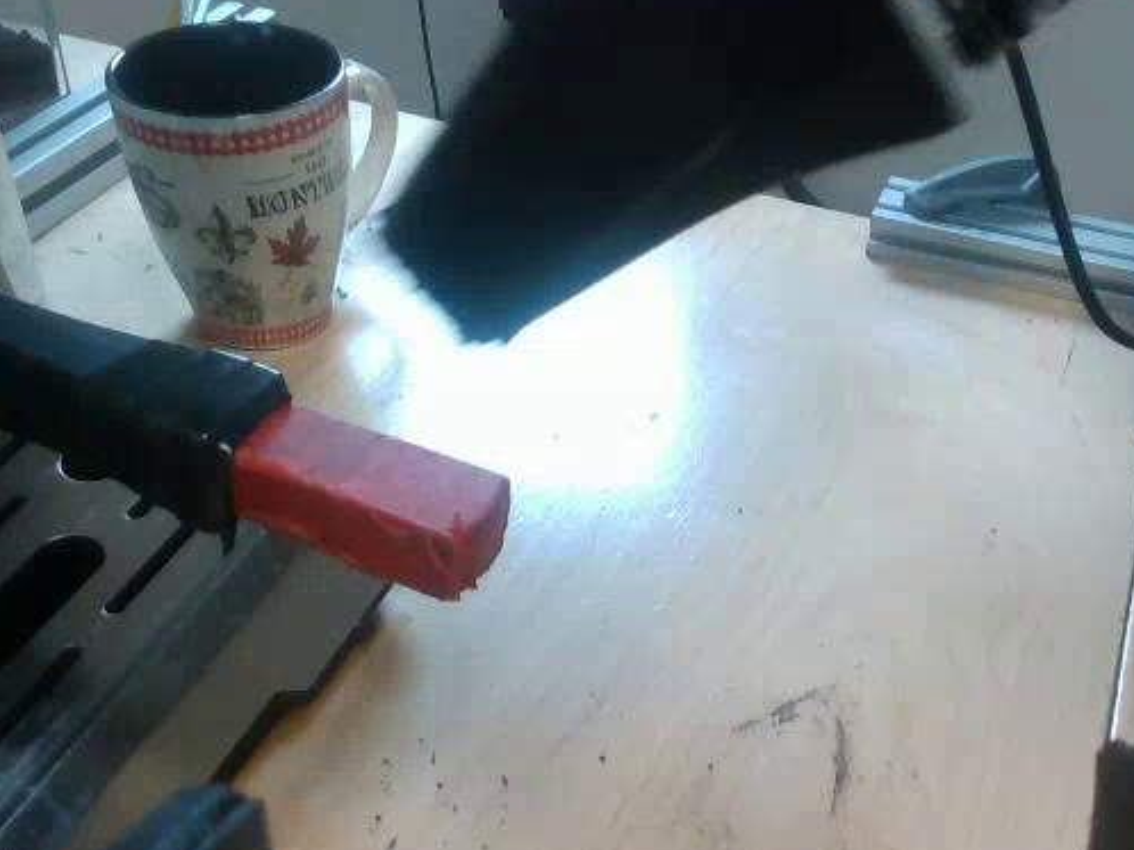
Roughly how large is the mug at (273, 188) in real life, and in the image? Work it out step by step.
Actual size: about 11.7 cm
Opposite edges: (232, 21), (309, 335)
Size in the image = sqrt((309 - 232)^2 + (335 - 21)^2) = 323 px
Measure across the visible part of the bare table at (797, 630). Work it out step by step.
Actual size: about 23.3 cm
Opposite edges: (381, 629), (1121, 631)
Size in the image = sqrt((1121 - 381)^2 + (631 - 629)^2) = 740 px
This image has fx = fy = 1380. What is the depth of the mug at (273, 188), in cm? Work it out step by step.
Distance = focal length * actual size / size in the image = 1380 * 11.7 / 323 = 50.0 cm
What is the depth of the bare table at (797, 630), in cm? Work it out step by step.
Distance = focal length * actual size / size in the image = 1380 * 23.3 / 740 = 43.5 cm
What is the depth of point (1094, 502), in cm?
49.1
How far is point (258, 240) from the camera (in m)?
0.494
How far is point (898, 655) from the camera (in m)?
0.429
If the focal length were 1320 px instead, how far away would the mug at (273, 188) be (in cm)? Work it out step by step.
Distance = focal length * actual size / size in the image = 1320 * 11.7 / 323 = 47.8 cm
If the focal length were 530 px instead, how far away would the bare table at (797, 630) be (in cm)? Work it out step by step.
Distance = focal length * actual size / size in the image = 530 * 23.3 / 740 = 16.7 cm
